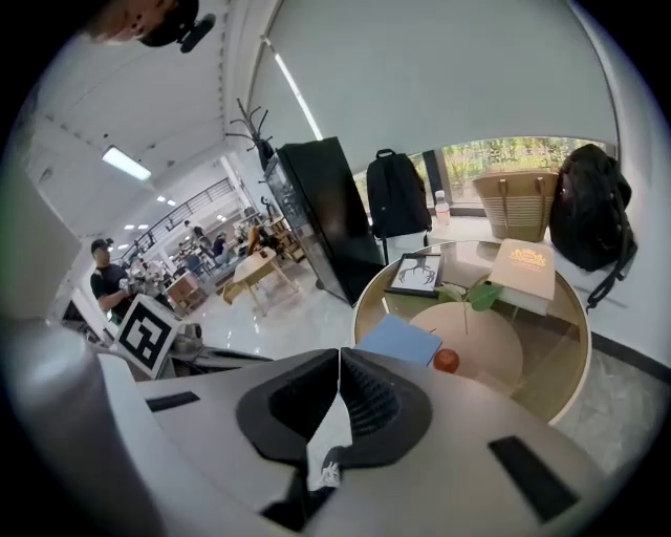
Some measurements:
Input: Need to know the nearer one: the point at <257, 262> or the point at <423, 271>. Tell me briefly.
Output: The point at <423, 271>, I think.
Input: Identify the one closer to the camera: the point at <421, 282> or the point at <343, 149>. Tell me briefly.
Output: Looks like the point at <421, 282>.
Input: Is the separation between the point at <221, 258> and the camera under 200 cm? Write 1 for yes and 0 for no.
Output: 0
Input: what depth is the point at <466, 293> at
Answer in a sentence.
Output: That's 32.3 cm.
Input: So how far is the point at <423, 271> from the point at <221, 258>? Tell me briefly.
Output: Just about 413.1 cm.
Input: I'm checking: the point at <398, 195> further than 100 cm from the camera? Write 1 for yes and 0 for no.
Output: 0
